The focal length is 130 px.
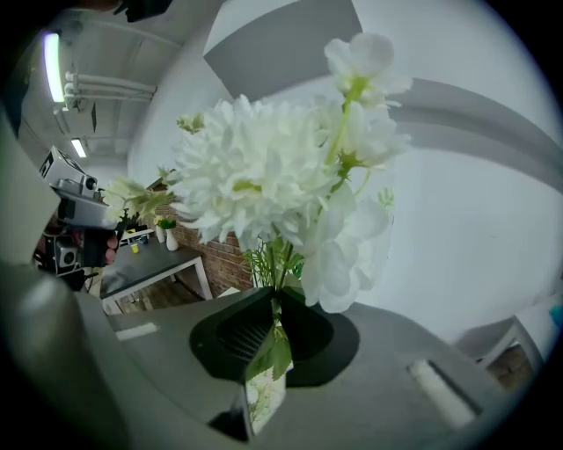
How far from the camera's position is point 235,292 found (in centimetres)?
55.0

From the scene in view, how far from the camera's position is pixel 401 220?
246mm

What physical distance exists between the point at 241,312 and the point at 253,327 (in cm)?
2.3

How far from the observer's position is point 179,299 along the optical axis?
4.212ft

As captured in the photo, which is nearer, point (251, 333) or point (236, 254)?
point (251, 333)

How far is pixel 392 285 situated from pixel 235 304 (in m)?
0.42

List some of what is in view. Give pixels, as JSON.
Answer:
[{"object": "leaf", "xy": [275, 348]}, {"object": "blooms", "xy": [274, 176]}]

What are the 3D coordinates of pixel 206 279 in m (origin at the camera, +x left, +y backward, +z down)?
(0.643, -1.046, 0.502)

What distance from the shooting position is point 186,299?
1299mm

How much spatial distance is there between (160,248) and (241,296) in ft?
5.01

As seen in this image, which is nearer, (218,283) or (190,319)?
(190,319)

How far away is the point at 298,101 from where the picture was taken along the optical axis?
258mm

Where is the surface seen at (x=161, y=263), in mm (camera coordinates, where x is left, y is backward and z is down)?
(889, -790, 307)

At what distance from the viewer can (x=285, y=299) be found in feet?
0.30

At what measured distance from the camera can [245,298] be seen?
0.08 metres

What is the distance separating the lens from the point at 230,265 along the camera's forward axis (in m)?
0.85

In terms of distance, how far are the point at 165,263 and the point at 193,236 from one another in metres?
0.32

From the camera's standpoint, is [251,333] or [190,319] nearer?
[190,319]
